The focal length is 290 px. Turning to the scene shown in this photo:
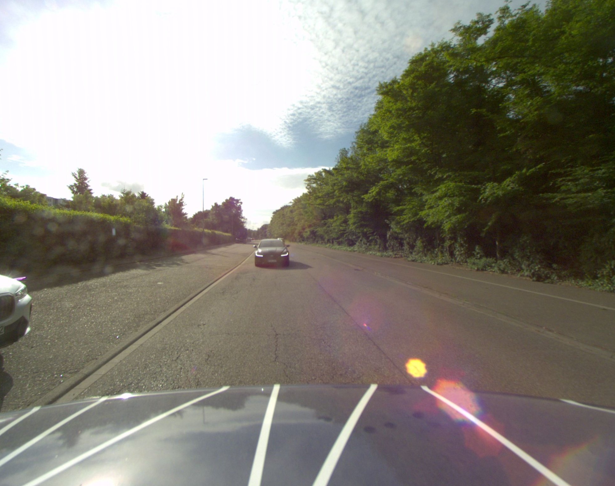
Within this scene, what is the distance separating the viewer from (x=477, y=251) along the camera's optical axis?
1531 centimetres

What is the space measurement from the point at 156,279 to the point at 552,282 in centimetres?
1322

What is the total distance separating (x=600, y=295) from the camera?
7.97m

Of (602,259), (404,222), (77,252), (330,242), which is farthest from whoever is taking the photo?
(330,242)

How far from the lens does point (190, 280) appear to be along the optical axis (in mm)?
10338

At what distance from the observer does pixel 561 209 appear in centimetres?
1138

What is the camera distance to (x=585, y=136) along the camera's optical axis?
31.7ft

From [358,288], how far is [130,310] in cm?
600

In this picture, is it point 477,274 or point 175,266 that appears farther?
point 175,266

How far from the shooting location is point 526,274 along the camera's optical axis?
37.0ft

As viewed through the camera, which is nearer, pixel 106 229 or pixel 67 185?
pixel 106 229

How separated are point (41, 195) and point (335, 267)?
46462mm

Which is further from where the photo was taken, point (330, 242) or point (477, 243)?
point (330, 242)

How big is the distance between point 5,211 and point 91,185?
181 ft

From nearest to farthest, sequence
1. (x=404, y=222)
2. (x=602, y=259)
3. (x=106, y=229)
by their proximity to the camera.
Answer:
(x=602, y=259) < (x=106, y=229) < (x=404, y=222)

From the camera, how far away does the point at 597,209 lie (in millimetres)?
10617

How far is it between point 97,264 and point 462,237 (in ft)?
60.1

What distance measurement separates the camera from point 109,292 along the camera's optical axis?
7.60 metres

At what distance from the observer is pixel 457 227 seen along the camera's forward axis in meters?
15.2

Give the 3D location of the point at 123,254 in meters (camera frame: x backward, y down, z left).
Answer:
(-15.92, 0.66, 10.98)

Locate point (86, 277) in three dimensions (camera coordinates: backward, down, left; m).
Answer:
(-9.82, 1.27, 8.23)

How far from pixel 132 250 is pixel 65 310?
14.6 metres

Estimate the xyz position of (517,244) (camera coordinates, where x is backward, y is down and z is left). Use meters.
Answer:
(-11.37, 0.05, -7.52)
